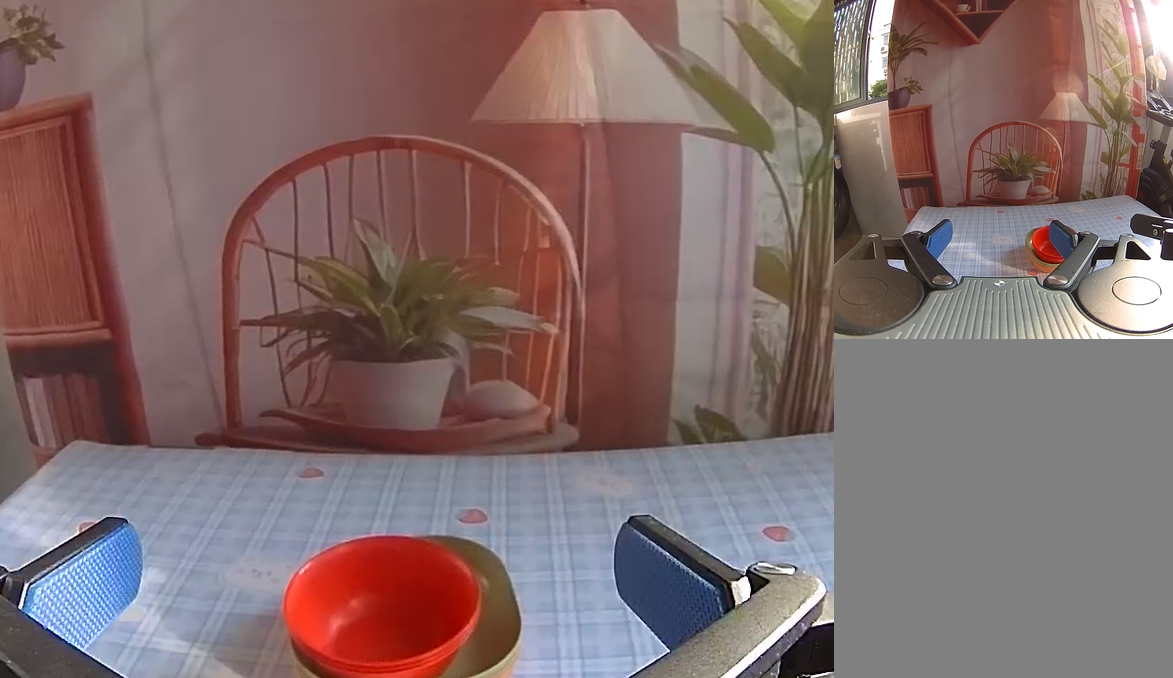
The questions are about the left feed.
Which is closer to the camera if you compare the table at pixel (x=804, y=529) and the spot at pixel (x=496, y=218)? table at pixel (x=804, y=529)
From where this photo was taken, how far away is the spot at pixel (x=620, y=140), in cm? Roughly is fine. 76
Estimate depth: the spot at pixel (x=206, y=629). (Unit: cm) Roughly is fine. 51
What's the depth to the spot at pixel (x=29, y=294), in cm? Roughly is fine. 86
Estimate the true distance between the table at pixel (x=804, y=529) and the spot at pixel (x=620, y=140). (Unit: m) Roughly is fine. 0.44
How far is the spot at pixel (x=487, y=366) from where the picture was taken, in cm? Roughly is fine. 86
